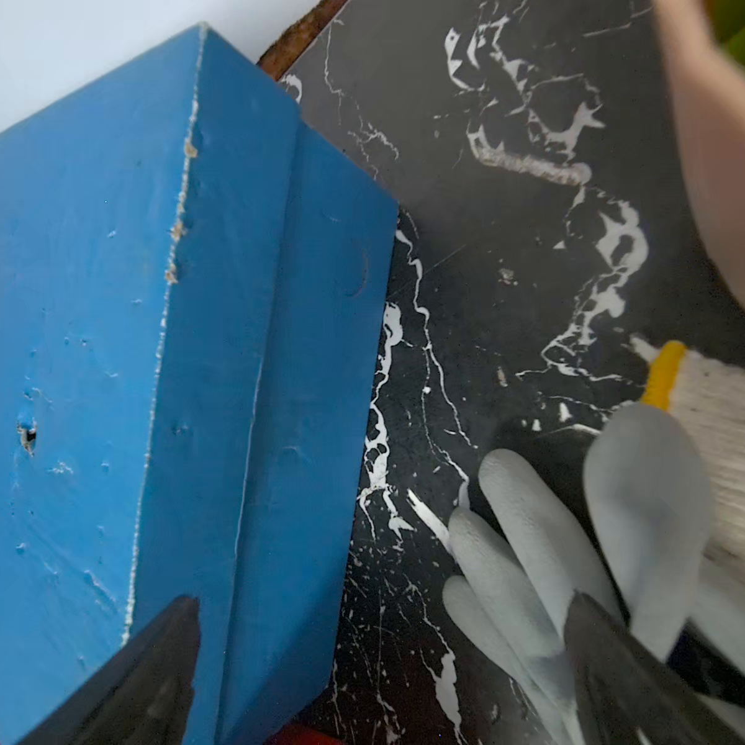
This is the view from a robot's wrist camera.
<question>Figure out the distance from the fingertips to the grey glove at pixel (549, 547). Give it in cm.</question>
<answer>That's about 8 cm.</answer>
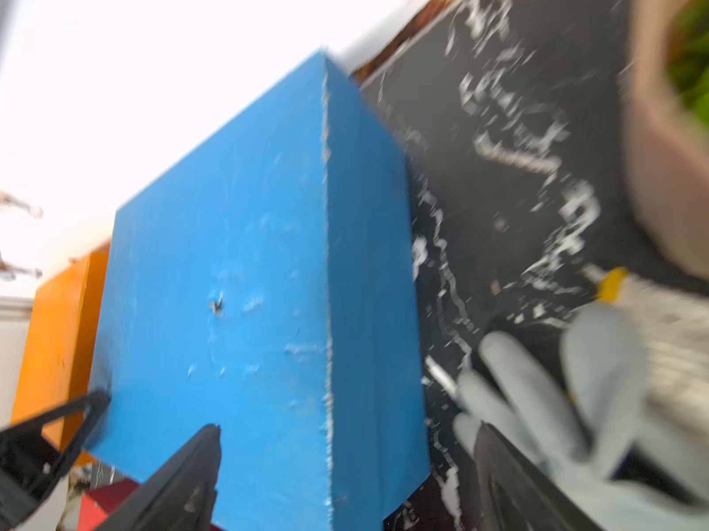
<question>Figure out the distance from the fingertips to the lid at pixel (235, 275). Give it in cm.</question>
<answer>That's about 12 cm.</answer>
